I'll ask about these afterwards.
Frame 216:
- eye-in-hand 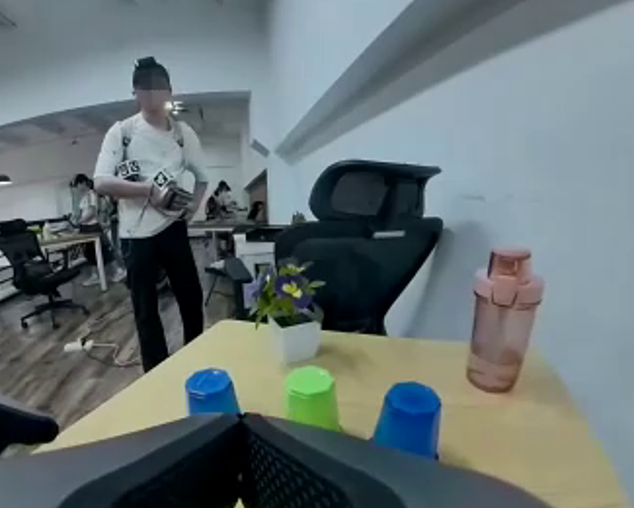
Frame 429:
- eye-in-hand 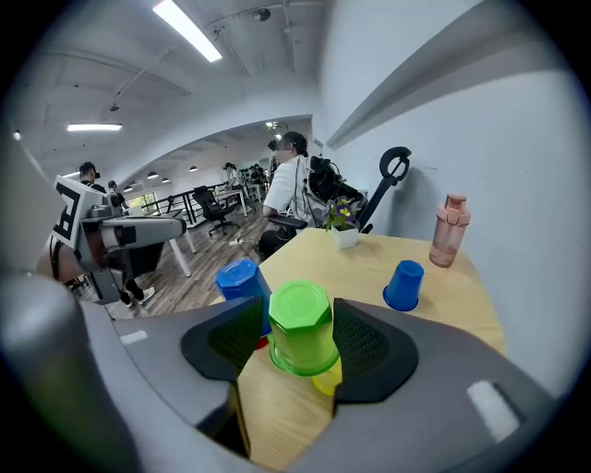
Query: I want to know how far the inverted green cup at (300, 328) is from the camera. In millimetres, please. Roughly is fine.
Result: In camera coordinates, the inverted green cup at (300, 328) has a depth of 80 mm.
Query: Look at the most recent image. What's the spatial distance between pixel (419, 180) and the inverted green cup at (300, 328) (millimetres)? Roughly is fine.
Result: In the real scene, pixel (419, 180) and the inverted green cup at (300, 328) are separated by 927 mm, point to point.
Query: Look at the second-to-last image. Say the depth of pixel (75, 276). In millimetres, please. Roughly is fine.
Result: The scene depth at pixel (75, 276) is 2203 mm.
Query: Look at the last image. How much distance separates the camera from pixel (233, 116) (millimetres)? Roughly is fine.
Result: Relative to the camera, pixel (233, 116) sits at a depth of 2241 mm.
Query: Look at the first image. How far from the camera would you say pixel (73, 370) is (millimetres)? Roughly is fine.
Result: Looking through the camera, pixel (73, 370) is about 1352 mm away.
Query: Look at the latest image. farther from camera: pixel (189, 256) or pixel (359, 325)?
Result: Looking at pixel (189, 256) and pixel (359, 325), the one further back is pixel (189, 256).
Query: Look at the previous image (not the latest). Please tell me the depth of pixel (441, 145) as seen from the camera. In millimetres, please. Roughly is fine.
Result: From where the picture was taken, pixel (441, 145) is about 873 mm away.
